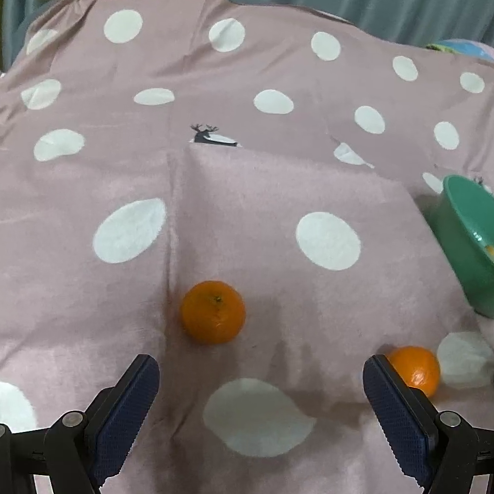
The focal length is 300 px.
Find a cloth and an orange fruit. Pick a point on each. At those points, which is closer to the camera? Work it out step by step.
Cloth: at (77, 210), depth ≈ 23.6 cm
Orange fruit: at (212, 307), depth ≈ 18.5 cm
Depths: 18.5 < 23.6
Closer to the camera: orange fruit
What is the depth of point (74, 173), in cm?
25.9
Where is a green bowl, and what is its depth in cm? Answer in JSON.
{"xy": [489, 293], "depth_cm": 25.8}
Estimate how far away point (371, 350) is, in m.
0.234
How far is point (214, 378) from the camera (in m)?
0.190
